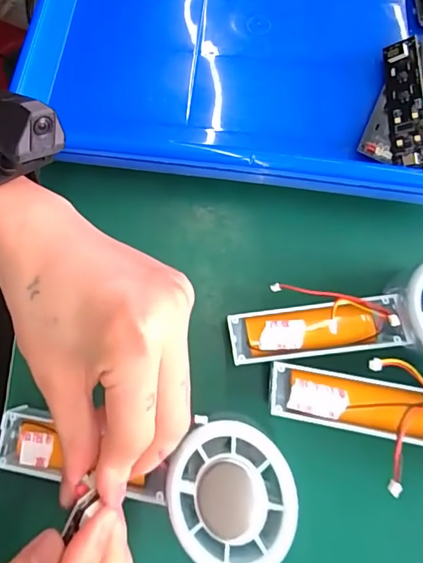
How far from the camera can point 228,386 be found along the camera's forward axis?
0.32 metres

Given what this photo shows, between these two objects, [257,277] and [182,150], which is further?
[257,277]

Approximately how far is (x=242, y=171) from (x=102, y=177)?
10.1cm

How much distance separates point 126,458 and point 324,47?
28.3 cm

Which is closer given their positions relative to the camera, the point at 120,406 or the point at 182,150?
the point at 120,406

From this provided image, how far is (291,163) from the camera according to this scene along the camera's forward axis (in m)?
0.28

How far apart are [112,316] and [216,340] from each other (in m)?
0.13

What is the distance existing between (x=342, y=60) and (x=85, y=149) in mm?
196

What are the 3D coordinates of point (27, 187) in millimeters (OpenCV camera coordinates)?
(-104, -55, 243)

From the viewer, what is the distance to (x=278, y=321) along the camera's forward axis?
289 millimetres

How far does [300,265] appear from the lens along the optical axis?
0.33 metres

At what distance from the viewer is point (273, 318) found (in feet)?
0.95

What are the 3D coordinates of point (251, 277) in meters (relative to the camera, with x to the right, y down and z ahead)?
(0.025, -0.011, 0.323)

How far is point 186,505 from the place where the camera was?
0.835 feet

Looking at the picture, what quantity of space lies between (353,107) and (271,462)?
216 mm

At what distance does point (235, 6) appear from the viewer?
0.31 meters

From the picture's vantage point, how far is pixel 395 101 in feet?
0.97

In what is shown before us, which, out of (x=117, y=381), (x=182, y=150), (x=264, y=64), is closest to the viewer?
(x=117, y=381)

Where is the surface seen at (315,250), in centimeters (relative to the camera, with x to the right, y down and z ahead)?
(6.9, -2.9, 32.6)

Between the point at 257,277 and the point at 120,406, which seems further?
the point at 257,277

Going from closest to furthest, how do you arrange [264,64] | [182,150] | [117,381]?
1. [117,381]
2. [182,150]
3. [264,64]

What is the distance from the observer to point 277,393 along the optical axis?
0.29m

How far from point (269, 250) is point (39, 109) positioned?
0.18 m
